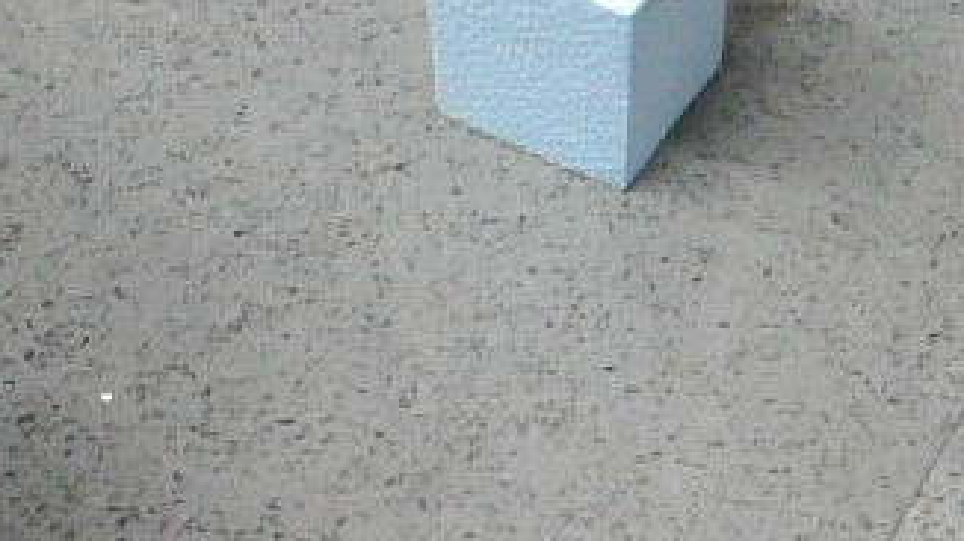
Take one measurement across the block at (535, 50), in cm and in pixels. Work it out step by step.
Actual span ≈ 8.0 cm
Opposite edges: (436, 45), (719, 60)
Apparent span = √((719 - 436)² + (60 - 45)²) = 283 px
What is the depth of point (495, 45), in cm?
37.8
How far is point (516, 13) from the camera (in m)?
0.366
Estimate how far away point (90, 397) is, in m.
0.347
